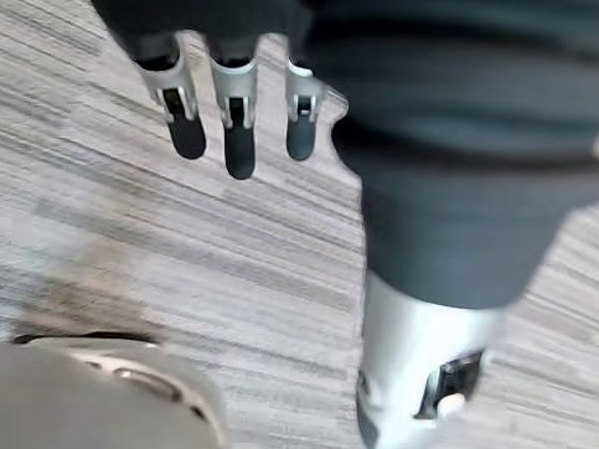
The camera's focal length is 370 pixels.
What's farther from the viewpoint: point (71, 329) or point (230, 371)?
point (230, 371)
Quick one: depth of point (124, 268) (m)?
0.513
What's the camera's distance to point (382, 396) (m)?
0.094
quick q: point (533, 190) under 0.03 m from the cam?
nope
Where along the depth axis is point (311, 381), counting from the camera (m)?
0.615
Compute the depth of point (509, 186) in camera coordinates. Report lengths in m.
0.063
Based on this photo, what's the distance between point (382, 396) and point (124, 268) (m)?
0.495
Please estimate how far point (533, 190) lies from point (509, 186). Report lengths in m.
0.004
